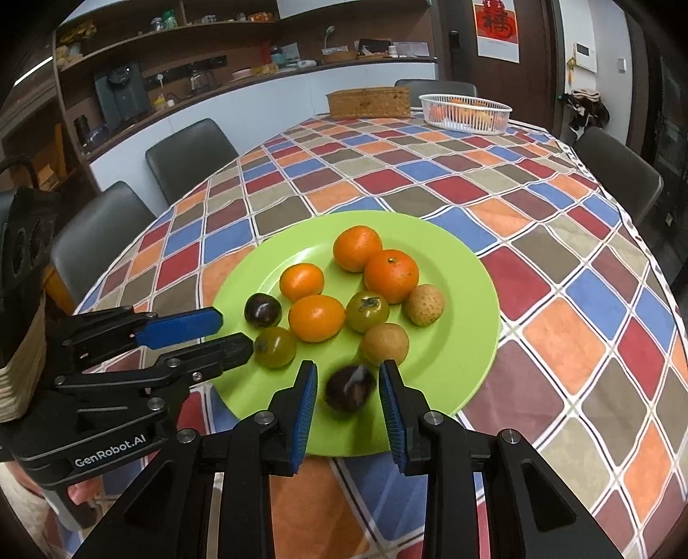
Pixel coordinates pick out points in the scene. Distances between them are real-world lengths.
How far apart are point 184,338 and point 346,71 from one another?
1.939 meters

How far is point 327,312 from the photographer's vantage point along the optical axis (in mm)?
172

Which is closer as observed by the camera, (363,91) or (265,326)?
(265,326)

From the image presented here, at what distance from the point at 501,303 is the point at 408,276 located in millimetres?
84

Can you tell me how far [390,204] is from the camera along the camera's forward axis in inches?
11.88

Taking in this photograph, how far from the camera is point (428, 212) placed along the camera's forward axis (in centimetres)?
28.2

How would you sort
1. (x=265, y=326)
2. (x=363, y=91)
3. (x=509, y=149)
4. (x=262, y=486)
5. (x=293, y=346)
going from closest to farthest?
(x=262, y=486)
(x=293, y=346)
(x=265, y=326)
(x=509, y=149)
(x=363, y=91)

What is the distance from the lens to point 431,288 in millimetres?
172

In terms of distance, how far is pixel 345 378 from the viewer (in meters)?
0.137

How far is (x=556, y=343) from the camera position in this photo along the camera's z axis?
0.508 ft

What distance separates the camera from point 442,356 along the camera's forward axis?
15.5cm

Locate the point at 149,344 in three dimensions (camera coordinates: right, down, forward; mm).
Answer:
(-118, 28, 124)

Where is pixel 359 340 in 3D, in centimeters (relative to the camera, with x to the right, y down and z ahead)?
(0.8, 3.0, 18.0)

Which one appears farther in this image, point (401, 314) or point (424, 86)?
point (424, 86)

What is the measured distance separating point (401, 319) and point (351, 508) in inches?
5.13

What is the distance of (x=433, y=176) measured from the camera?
0.345 m

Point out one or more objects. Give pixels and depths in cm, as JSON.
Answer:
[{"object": "dark plum", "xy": [349, 388], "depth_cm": 13.3}, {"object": "green plate", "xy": [465, 344], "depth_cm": 15.3}, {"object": "wicker box", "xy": [369, 102], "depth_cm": 64.7}, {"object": "white basket", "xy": [465, 111], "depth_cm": 49.3}]

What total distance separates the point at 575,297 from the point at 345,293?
21.3 cm
